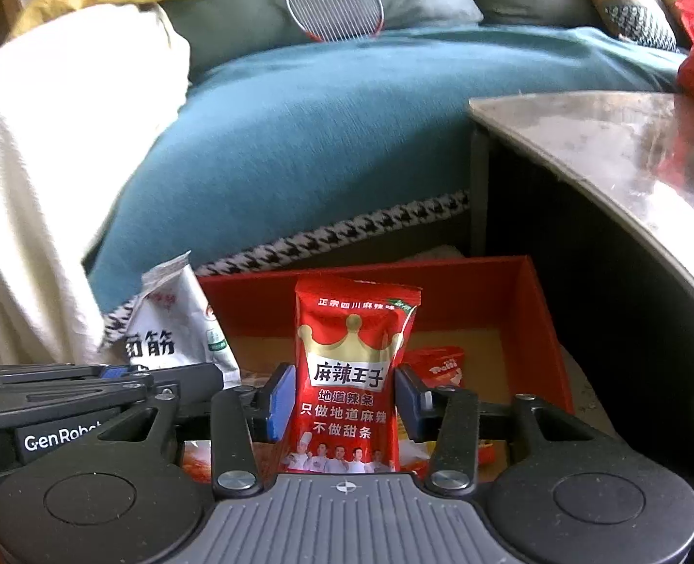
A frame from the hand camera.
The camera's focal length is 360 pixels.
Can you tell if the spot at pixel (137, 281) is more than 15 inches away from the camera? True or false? False.
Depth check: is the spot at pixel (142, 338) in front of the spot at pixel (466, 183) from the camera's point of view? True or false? True.
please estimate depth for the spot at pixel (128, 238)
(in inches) About 10.6 inches.
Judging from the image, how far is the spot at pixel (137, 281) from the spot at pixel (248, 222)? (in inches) About 4.5 inches.
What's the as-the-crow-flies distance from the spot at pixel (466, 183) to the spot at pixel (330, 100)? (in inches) About 5.8 inches.
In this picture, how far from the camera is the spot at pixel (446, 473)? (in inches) About 2.3 inches.
